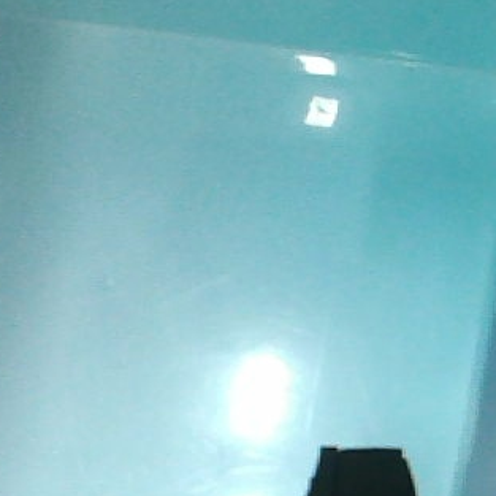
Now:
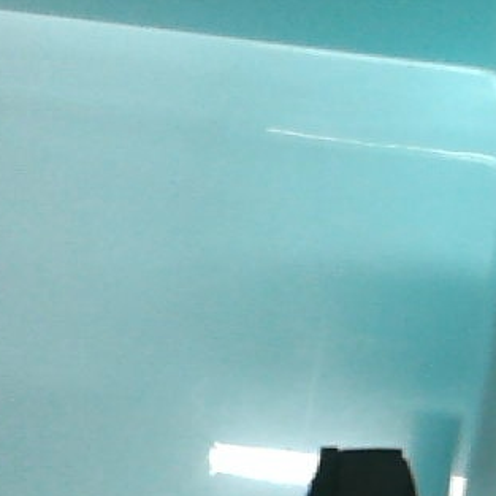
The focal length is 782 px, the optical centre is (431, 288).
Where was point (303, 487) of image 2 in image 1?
[305, 486]
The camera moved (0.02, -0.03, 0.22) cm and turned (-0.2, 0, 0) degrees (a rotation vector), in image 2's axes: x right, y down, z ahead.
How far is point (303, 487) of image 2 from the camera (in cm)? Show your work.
Match in image 1: (305, 486)
Lens distortion: small
With the camera's turn undone = (305, 486) rotated by (0.2, 0, 0) degrees = (305, 483)
Disparity in y = 483 - 487 = -4 px, too small to triangulate
Depth by eye: about 19.4 cm
